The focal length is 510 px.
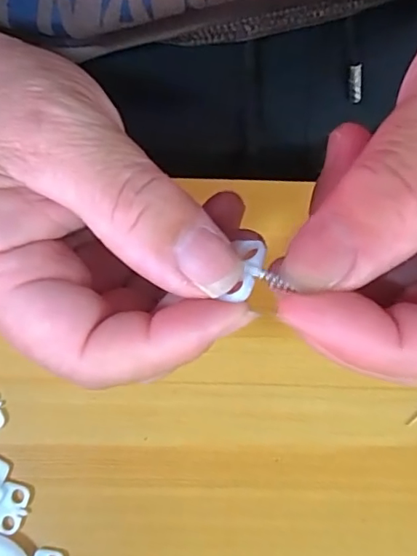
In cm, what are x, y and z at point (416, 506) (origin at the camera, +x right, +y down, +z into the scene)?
(8.2, 9.1, 20.2)

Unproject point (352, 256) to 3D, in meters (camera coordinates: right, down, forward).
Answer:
(0.031, -0.004, 0.114)

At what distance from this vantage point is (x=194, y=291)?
0.391 feet

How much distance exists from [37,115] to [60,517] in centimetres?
15.0

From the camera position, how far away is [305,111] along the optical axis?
0.831 ft

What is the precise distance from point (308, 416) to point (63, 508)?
104 mm

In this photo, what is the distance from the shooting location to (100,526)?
19.2 cm

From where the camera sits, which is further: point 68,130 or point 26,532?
point 26,532

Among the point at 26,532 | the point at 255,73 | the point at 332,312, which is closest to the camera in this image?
the point at 332,312

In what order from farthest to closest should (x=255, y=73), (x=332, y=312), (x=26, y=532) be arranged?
(x=255, y=73) → (x=26, y=532) → (x=332, y=312)

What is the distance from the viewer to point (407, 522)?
0.654 ft

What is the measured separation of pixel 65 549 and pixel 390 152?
0.18m

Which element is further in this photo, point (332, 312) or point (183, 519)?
point (183, 519)

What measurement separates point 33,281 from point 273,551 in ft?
0.48

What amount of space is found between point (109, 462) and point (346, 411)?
9.8cm

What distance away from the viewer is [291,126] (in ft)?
0.84

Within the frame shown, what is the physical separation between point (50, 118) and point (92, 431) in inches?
5.03

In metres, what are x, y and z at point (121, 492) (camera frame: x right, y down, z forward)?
(-0.035, 0.085, 0.196)

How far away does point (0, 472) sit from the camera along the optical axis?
192 mm

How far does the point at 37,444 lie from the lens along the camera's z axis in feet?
0.65

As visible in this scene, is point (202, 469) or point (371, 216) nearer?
point (371, 216)

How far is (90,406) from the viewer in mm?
203

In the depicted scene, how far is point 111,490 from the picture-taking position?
19.6 cm
